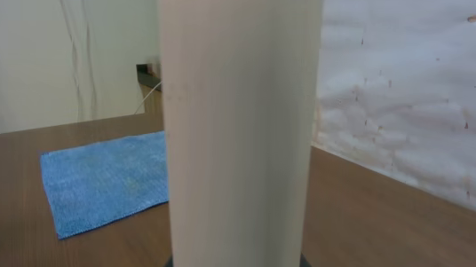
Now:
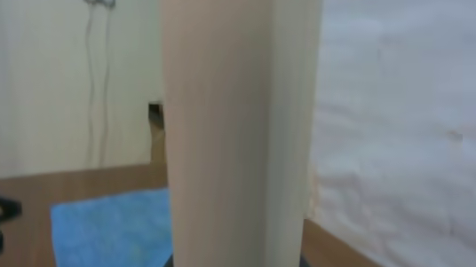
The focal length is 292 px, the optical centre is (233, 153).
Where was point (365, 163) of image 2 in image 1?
[368, 73]
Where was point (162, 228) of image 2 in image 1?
[158, 163]
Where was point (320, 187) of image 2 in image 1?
[321, 111]
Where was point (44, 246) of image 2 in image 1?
[35, 186]
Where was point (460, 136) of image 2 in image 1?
[475, 16]
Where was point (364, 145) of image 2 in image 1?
[366, 53]
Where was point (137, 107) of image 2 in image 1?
[125, 68]
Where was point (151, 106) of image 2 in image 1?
[139, 66]
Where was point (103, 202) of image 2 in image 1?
[95, 148]
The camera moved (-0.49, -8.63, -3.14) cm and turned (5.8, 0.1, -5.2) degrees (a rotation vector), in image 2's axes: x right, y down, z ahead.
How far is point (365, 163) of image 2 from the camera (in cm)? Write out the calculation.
In image 1: (368, 73)
Lens distortion: small
Corrected for the turn = (368, 73) rotated by (-5.8, -0.1, 5.2) degrees = (370, 116)
Disparity in y = 116 − 163 = -47 px
Pixels from centre = 116 − 153 = -37 px
Depth = (focal length × move down − pixels from centre × move ahead) ÷ disparity = (292 × (-8.63) − (-37) × (-3.14)) ÷ (-47) = (-2519.96 − 116.18) ÷ (-47) = -2636.14 ÷ (-47) = 56.1 cm
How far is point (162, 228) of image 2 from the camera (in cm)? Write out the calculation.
In image 1: (158, 163)
Lens distortion: small
Corrected for the turn = (158, 163) rotated by (-5.8, -0.1, 5.2) degrees = (155, 186)
Disparity in y = 186 − 228 = -42 px
Pixels from centre = 186 − 153 = 33 px
Depth = (focal length × move down − pixels from centre × move ahead) ÷ disparity = (292 × (-8.63) − 33 × (-3.14)) ÷ (-42) = (-2519.96 − (-103.62)) ÷ (-42) = -2416.34 ÷ (-42) = 57.5 cm
